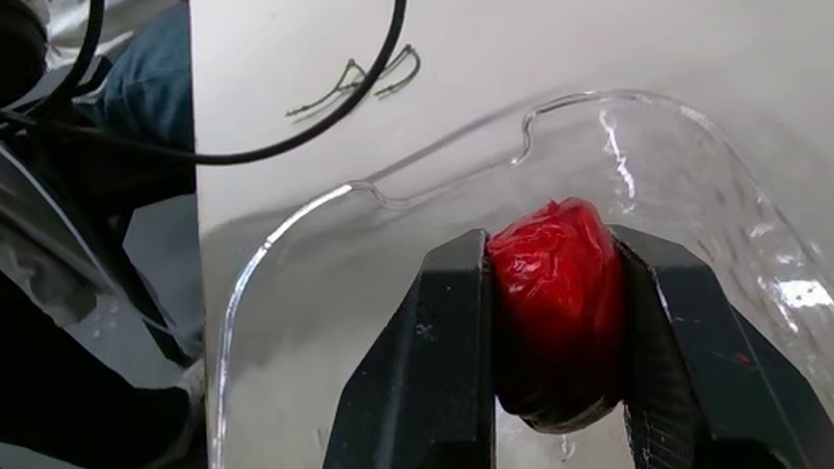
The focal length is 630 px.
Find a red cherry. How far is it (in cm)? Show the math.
Position in the image: (558, 308)
Edges: (553, 202), (565, 433)
Apparent size = sqrt((565 - 553)**2 + (433 - 202)**2) = 231 px
True size ~ 3.1 cm
Depth = focal length * true size / apparent size = 630 * 3.1 / 231 = 8.5 cm
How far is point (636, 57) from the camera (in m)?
0.319
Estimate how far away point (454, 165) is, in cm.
30.6
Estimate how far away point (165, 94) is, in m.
0.809
